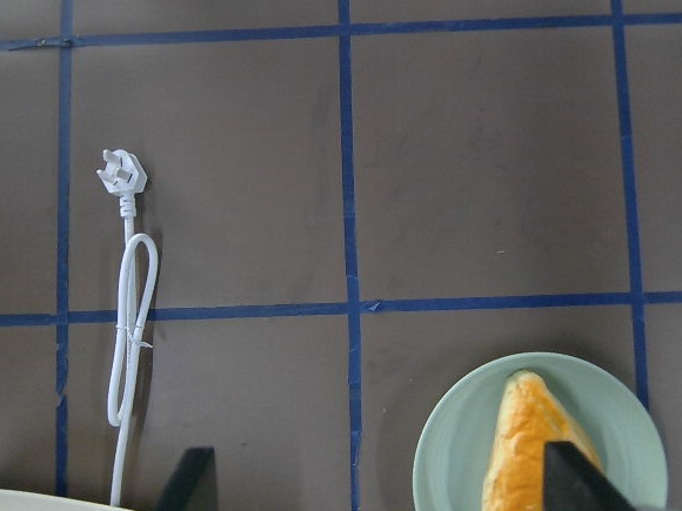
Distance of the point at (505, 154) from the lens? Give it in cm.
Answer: 46.2
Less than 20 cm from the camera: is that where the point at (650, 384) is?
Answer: no
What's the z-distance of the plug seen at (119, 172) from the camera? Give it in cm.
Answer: 43.9
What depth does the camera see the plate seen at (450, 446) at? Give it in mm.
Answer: 440
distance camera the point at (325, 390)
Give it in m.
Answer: 0.452
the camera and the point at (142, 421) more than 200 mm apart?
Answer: yes
